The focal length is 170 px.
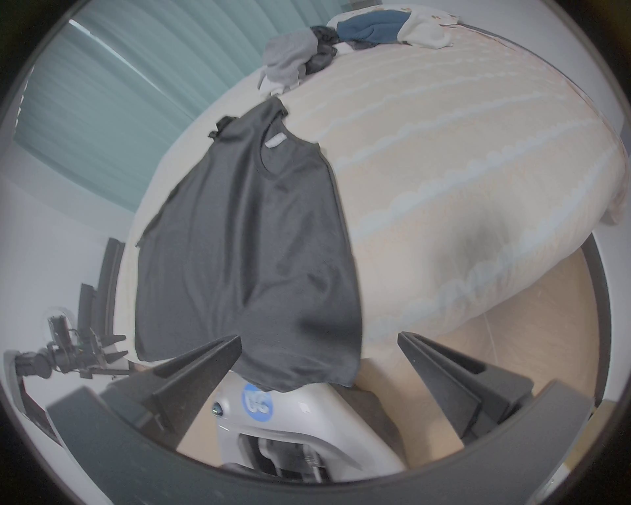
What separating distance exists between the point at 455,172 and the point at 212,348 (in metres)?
0.21

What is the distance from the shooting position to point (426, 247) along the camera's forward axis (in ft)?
0.37

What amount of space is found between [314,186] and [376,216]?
0.07m

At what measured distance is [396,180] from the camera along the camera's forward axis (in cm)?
13.6

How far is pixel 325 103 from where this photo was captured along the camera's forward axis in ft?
0.72

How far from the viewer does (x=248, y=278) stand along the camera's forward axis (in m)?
0.17

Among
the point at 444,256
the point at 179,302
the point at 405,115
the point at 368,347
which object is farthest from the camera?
the point at 179,302

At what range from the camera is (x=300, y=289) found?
0.14 m

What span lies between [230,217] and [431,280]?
23.4 cm

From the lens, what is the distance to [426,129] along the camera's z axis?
136 mm

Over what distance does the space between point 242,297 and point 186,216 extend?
252mm

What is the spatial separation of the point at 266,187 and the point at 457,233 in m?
0.21

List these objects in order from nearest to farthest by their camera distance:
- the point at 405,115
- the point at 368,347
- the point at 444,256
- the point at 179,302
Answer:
the point at 444,256, the point at 368,347, the point at 405,115, the point at 179,302

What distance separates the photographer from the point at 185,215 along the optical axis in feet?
0.96

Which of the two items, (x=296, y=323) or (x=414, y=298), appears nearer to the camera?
(x=414, y=298)

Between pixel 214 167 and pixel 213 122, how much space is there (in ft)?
1.39

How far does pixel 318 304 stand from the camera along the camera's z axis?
12.8 centimetres

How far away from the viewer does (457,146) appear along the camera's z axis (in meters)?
0.12

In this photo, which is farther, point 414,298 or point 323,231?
point 323,231

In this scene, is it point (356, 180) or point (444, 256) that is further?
point (356, 180)

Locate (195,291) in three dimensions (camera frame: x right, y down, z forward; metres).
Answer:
(-0.167, 0.054, 0.205)

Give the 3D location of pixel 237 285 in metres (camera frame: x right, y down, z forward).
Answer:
(-0.082, 0.035, 0.170)

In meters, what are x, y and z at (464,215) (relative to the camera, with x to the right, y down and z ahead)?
(0.116, -0.029, 0.103)
